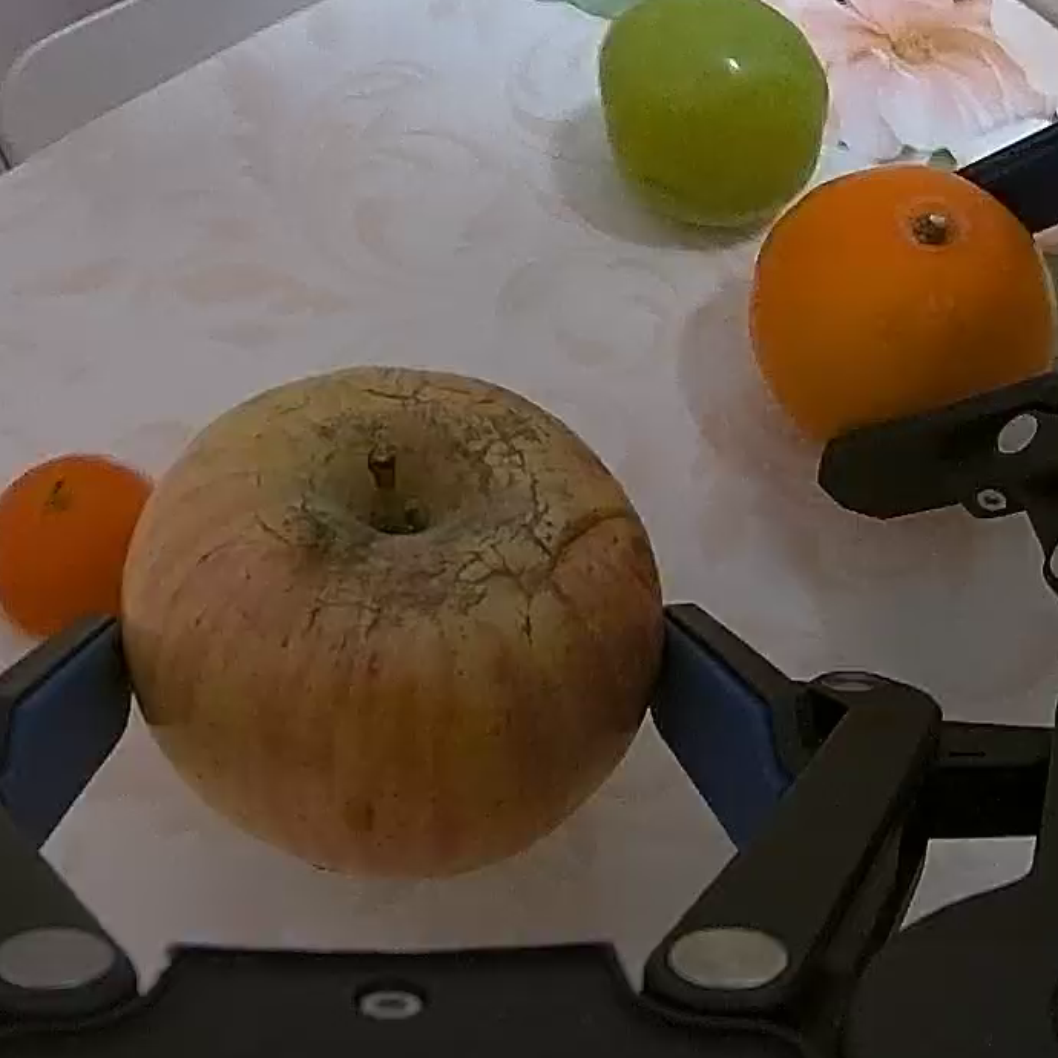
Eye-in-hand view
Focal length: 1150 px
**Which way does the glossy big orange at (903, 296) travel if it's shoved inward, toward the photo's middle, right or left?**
left

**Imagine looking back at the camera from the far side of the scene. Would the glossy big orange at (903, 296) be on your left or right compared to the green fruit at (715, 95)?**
left

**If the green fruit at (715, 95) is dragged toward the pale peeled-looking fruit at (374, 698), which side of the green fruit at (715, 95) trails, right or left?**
right

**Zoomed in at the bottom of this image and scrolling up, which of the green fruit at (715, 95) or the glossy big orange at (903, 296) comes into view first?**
the glossy big orange

